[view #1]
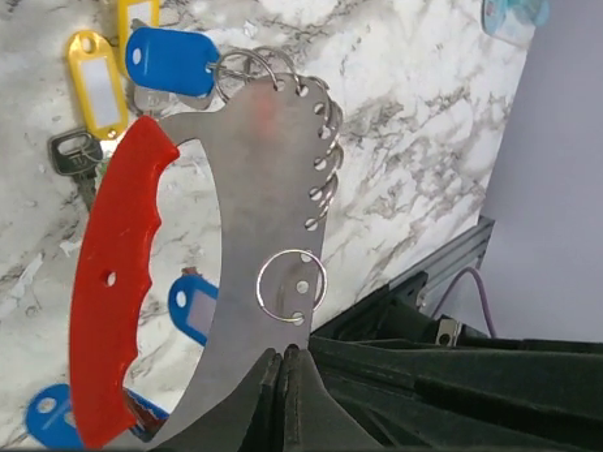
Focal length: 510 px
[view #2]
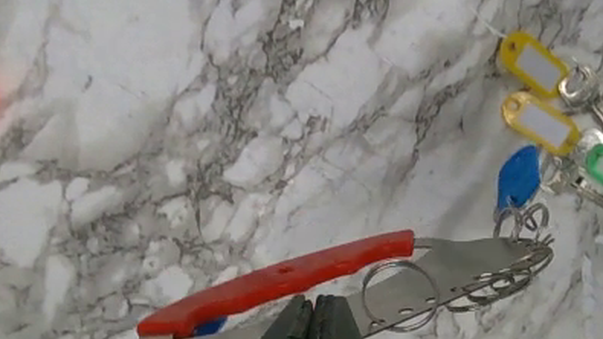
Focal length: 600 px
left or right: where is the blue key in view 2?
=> right
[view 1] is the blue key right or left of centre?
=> left
